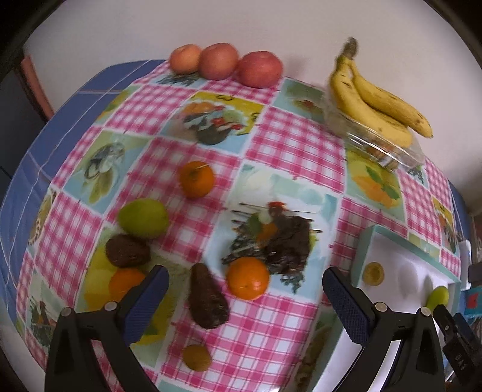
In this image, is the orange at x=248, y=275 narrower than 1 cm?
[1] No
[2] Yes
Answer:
1
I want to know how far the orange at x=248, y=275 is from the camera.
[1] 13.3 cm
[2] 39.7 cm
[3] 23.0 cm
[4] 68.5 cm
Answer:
1
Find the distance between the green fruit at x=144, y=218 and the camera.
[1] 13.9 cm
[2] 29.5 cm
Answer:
1
